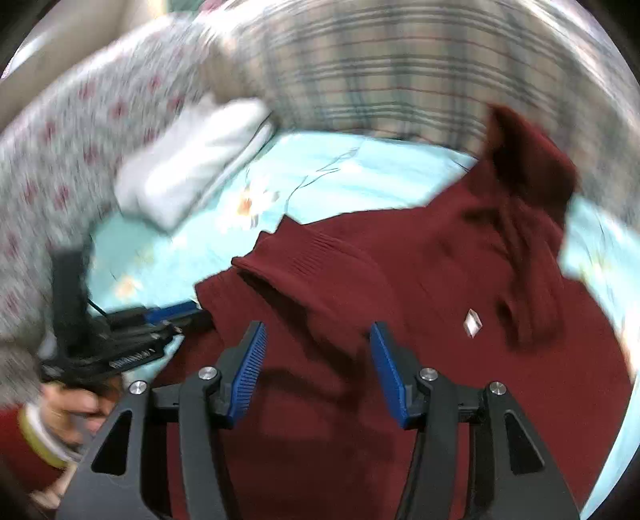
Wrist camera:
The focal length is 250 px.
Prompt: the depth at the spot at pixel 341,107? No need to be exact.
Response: It's roughly 14 in from the lens.

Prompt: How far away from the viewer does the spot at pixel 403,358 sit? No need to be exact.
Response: Roughly 3 in.

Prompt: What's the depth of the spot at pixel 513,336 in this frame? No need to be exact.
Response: Around 7 in.

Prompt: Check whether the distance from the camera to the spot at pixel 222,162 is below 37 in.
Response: Yes

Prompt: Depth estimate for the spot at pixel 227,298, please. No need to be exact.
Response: The camera is 9 in from the spot at pixel 227,298.

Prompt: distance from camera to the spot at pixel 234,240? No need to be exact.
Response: That's 13 in.

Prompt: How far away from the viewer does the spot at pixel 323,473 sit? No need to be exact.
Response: The depth is 6 in.

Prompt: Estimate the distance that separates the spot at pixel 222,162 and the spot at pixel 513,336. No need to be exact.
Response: About 20 in.

